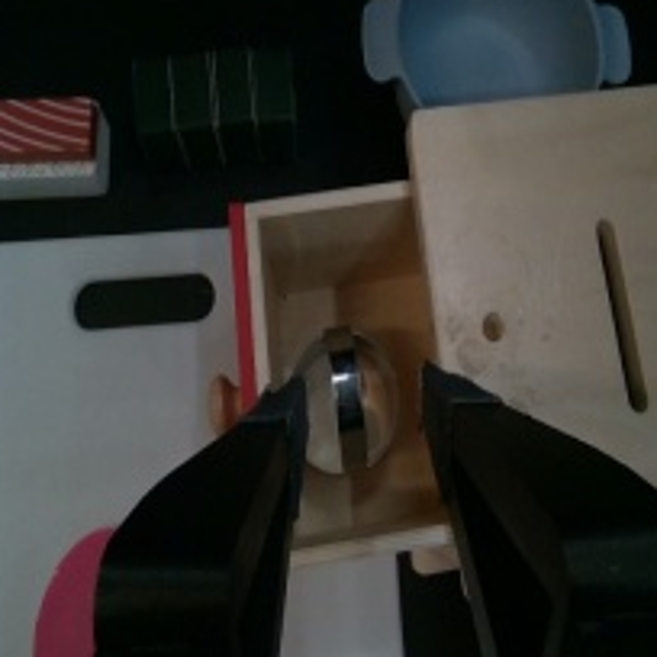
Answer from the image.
Please determine how far apart the spot at (571,571) and the spot at (149,636) are.
A: 6 cm B: 3 cm
Answer: A
Depth-wise, which is further back, the spot at (552,439) or the spot at (114,642)?
A: the spot at (552,439) B: the spot at (114,642)
Answer: A
So how far away from us is the spot at (149,636) in this picture?
A: 4 cm B: 7 cm
Answer: B
The spot at (600,597) is less than 4 cm from camera, true?
A: No B: Yes
Answer: A
Distance from camera to the spot at (214,500): does it exceed 5 cm?
A: Yes B: No
Answer: A
Would the spot at (220,578) be more than 10 cm from the camera in this shot?
A: Yes B: No
Answer: B
If I'm looking through this camera, how far away is the spot at (571,571)?
A: 17 cm B: 27 cm C: 11 cm D: 7 cm
Answer: D
